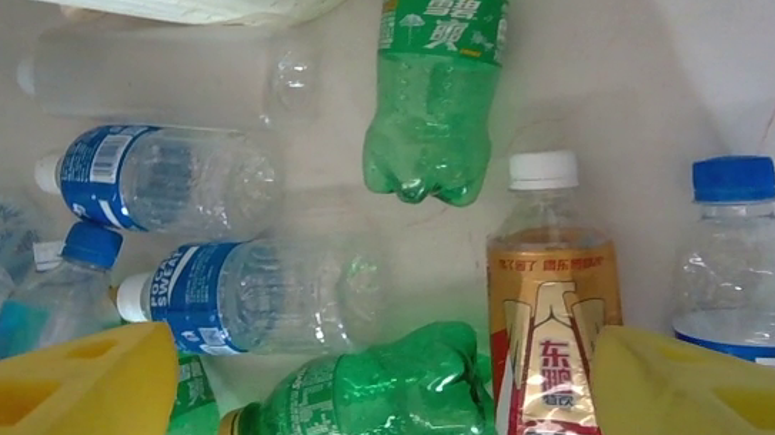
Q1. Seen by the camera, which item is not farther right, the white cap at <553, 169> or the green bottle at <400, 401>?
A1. the green bottle

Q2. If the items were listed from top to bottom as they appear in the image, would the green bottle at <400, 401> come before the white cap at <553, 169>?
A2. no

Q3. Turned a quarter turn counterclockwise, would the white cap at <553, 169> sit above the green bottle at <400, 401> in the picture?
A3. yes

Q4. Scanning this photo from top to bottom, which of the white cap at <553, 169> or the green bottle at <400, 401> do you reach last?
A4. the green bottle

